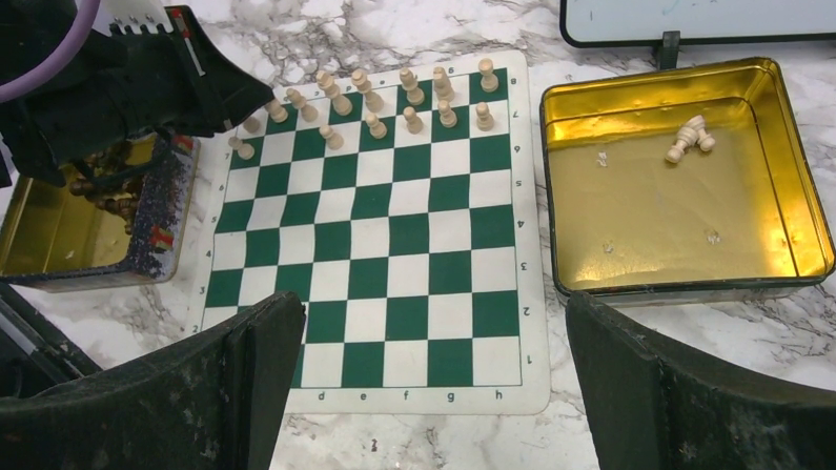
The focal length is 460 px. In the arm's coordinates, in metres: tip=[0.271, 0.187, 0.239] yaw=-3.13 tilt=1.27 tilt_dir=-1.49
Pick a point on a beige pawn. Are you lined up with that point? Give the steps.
Beige pawn: at (299, 101)
Spot straight below the gripper: (507, 375)
Error right in the image ≈ -0.188 m
Error up in the image ≈ 0.264 m
Image right, in the arm's axes = (cos(yaw), sin(yaw)) = (cos(-3.13), sin(-3.13)) = (-1.000, -0.012)
Image up, in the arm's axes = (-sin(yaw), cos(yaw)) = (0.012, -1.000)
Move = error right × image right + error up × image up = -0.188 × (-1.000, -0.012) + 0.264 × (0.012, -1.000) = (0.191, -0.262) m
Goal = tip + move = (0.271, 0.187) + (0.191, -0.262) = (0.462, -0.075) m
Length of the move = √(0.191² + (-0.262)²) = 0.324 m
Lined up (within 0.02 m)? 0.324 ≥ 0.02, so no
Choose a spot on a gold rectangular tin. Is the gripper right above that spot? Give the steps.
Gold rectangular tin: at (697, 229)
Spot straight below the gripper: (507, 375)
Error right in the image ≈ 0.153 m
Error up in the image ≈ 0.102 m
Image right, in the arm's axes = (cos(yaw), sin(yaw)) = (cos(-3.13), sin(-3.13)) = (-1.000, -0.012)
Image up, in the arm's axes = (-sin(yaw), cos(yaw)) = (0.012, -1.000)
Move = error right × image right + error up × image up = 0.153 × (-1.000, -0.012) + 0.102 × (0.012, -1.000) = (-0.152, -0.104) m
Goal = tip + move = (0.271, 0.187) + (-0.152, -0.104) = (0.119, 0.083) m
Length of the move = √((-0.152)² + (-0.104)²) = 0.184 m
Lined up (within 0.02 m)? 0.184 ≥ 0.02, so no
